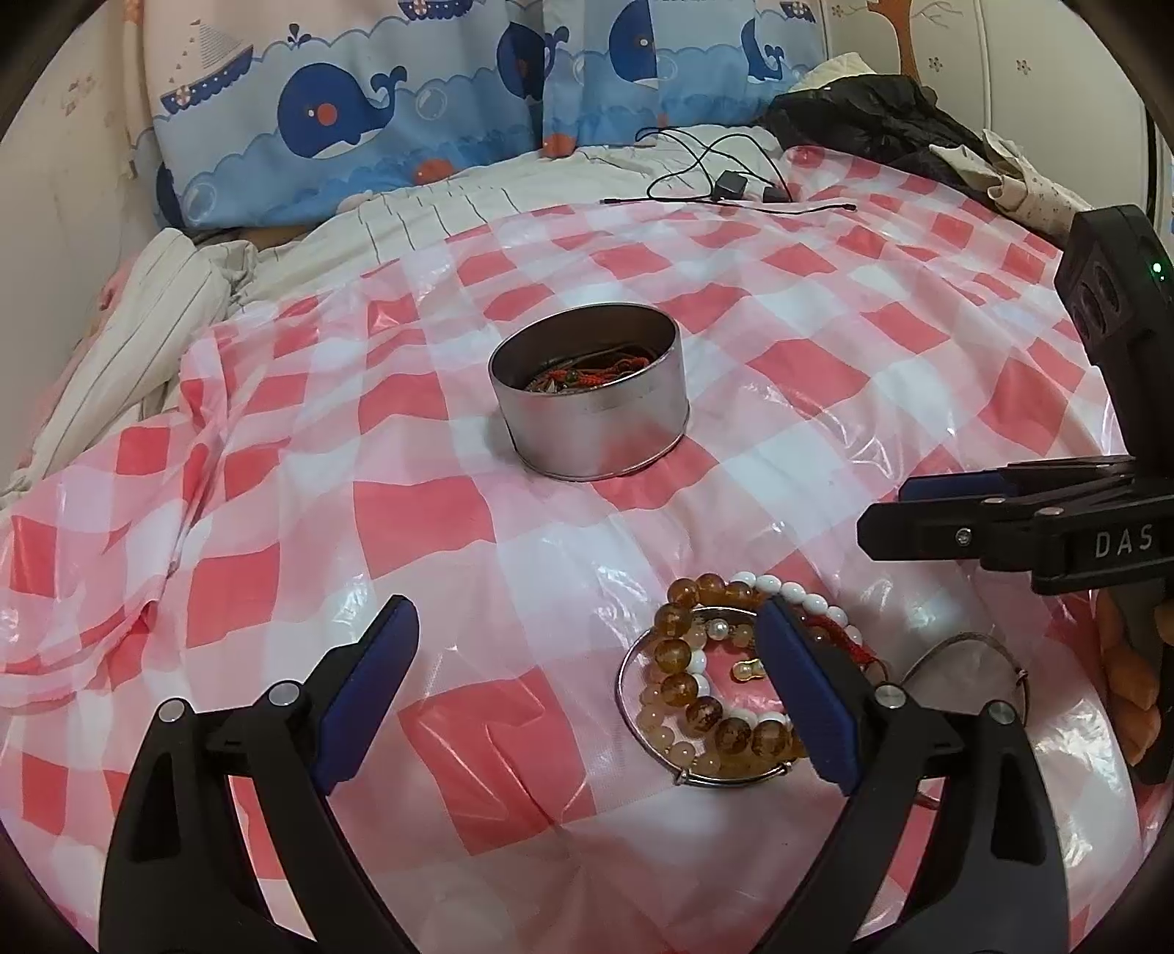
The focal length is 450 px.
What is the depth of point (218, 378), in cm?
31.3
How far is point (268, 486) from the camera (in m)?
0.214
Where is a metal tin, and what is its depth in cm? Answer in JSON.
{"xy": [613, 428], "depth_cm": 20.0}
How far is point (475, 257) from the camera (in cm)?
44.3
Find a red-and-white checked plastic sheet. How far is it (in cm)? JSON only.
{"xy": [336, 465], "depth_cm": 20.9}
